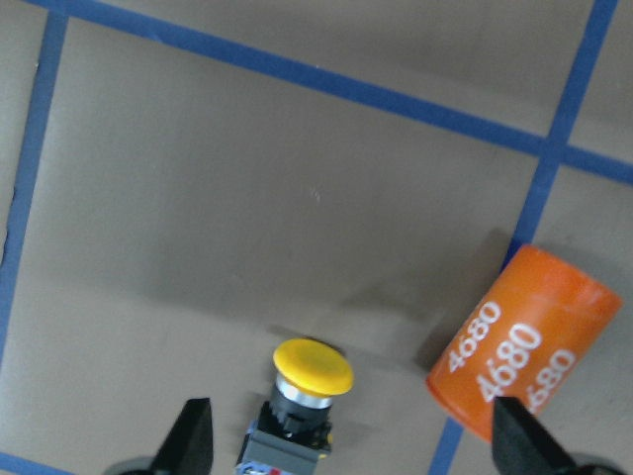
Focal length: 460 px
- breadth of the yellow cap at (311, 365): 3.7 cm.
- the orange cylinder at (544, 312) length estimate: 7.8 cm.
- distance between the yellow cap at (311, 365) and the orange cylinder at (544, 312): 10.0 cm.
